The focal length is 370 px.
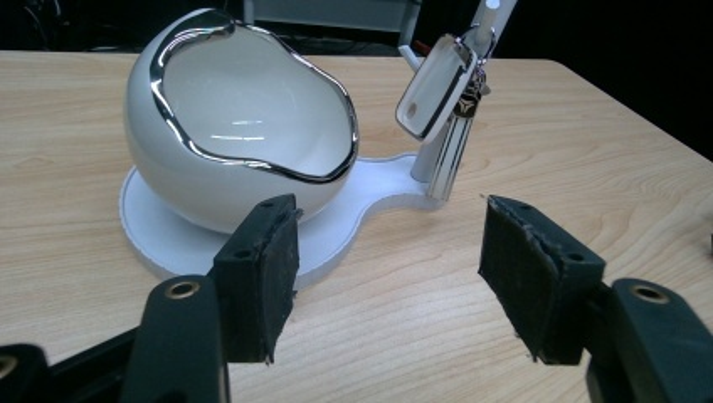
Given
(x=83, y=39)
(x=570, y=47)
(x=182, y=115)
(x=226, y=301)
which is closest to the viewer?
(x=226, y=301)

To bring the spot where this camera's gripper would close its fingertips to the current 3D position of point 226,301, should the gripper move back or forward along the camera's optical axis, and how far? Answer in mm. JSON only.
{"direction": "back", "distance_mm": 42}

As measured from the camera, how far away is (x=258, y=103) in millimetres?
262

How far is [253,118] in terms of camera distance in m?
0.263

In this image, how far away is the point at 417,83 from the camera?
0.251 metres

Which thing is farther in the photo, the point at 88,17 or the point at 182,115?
the point at 88,17

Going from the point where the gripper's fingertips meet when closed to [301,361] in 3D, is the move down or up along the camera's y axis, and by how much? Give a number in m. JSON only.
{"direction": "down", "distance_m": 0.082}

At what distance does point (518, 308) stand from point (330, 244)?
0.565ft

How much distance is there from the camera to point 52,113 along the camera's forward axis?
1.006 feet

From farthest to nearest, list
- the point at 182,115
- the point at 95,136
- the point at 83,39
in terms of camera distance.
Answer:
the point at 83,39, the point at 95,136, the point at 182,115

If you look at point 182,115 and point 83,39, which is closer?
point 182,115

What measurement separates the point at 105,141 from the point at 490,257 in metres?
0.318

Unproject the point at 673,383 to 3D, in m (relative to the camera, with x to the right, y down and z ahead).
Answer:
(0.041, 0.023, 0.047)

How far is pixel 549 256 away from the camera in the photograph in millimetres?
74

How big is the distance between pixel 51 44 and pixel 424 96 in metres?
1.630

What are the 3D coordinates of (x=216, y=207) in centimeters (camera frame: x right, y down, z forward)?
(-7.2, 0.3, 18.7)

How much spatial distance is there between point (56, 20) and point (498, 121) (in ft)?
5.485

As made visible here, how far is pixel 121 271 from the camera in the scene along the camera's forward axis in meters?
0.220

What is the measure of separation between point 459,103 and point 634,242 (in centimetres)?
22.8

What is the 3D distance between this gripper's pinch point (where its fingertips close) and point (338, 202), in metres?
0.165

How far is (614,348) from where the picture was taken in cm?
6.2

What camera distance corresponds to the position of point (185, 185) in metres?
0.180

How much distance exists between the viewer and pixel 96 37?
5.400ft

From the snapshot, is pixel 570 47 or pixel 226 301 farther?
pixel 570 47

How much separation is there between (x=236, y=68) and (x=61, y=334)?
18.7 centimetres

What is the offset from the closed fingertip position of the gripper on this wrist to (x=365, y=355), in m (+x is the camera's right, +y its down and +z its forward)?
(-0.004, 0.082, 0.099)

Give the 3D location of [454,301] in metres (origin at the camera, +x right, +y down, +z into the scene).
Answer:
(0.067, 0.068, 0.250)
